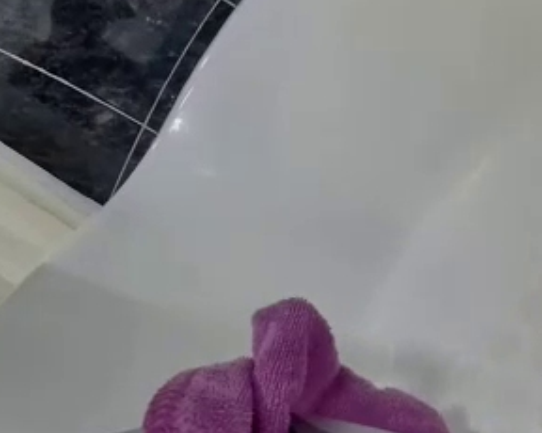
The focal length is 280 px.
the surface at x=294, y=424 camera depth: 78 mm.
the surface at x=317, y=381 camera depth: 95 mm.
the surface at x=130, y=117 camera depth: 427 mm.
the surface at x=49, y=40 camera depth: 360 mm.
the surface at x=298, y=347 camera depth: 96 mm.
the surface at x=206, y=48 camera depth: 402 mm.
